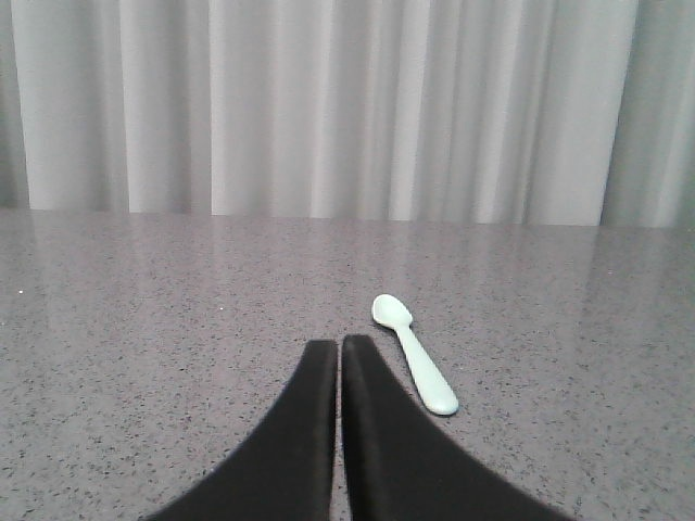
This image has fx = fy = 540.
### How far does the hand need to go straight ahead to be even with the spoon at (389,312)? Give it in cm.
29.9 cm.

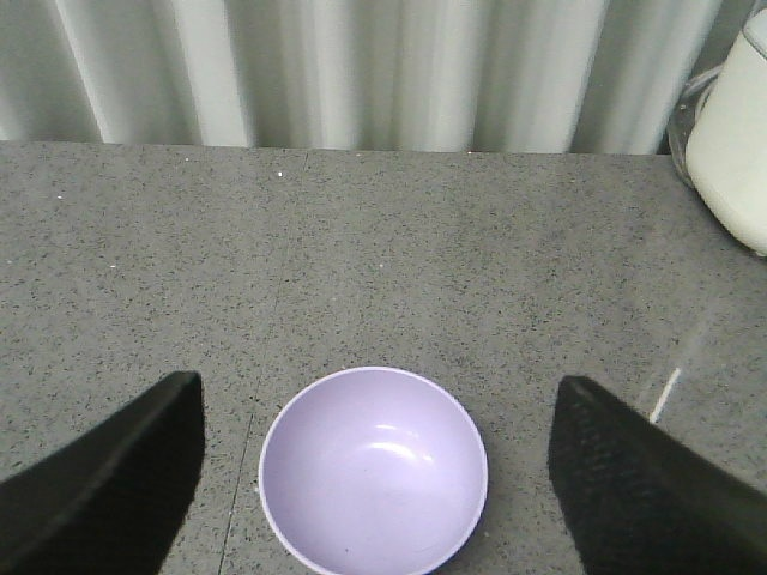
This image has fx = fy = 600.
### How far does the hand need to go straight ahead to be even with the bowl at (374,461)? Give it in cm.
22.5 cm.

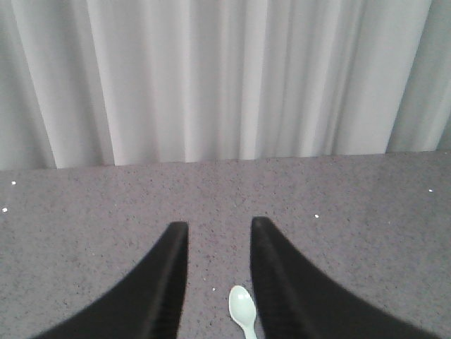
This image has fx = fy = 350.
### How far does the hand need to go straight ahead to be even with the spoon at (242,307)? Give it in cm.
24.0 cm.

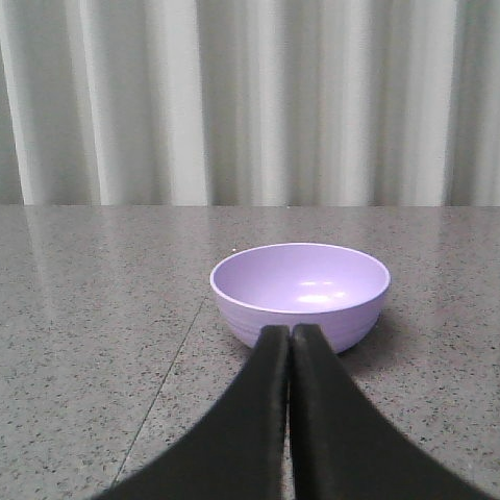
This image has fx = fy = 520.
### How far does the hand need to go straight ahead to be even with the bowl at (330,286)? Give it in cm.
28.8 cm.

